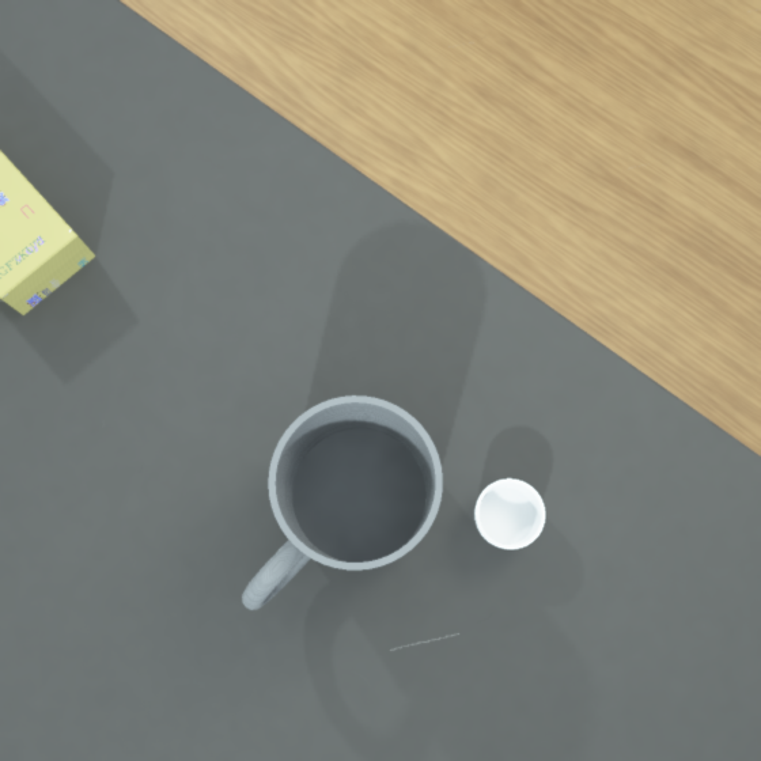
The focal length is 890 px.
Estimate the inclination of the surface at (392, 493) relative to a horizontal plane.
0°
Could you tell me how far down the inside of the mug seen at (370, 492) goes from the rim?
65 millimeters
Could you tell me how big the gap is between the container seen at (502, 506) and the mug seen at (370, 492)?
21 millimeters
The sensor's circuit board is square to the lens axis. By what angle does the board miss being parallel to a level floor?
13°
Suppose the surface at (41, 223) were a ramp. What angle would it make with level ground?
0°
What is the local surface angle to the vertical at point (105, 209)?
90°
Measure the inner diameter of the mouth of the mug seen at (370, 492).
69 millimeters
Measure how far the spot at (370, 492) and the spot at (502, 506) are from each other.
67 millimeters
